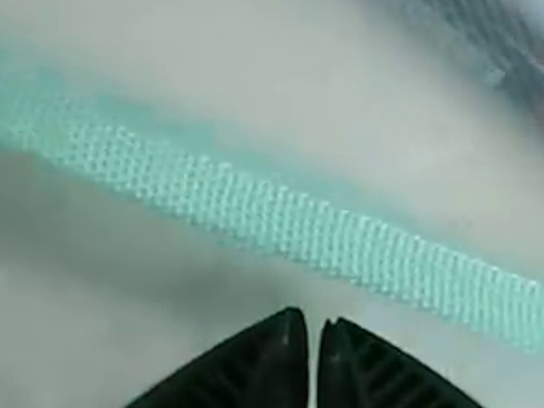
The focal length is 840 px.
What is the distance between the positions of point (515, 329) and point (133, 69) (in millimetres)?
82

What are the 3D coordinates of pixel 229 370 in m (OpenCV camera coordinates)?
(-0.006, 0.023, 0.116)

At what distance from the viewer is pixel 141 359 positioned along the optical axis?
15.0 cm

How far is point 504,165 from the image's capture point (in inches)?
6.19

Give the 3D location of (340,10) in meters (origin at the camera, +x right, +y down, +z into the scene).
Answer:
(0.013, -0.037, 0.158)

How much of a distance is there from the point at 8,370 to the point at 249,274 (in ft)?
0.147

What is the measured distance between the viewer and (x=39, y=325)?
0.149 meters

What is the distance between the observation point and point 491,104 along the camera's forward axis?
15.8cm

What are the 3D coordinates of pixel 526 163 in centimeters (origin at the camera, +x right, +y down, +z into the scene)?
(4.9, -0.8, 15.8)

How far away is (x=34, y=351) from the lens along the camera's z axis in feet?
0.488

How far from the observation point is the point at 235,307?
15.2cm

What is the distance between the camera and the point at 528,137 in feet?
0.518

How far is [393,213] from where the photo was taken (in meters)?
0.156

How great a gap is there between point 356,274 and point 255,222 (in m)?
0.019

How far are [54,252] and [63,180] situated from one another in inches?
0.51

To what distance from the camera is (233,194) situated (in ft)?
0.458

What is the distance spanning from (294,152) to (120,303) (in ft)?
0.136
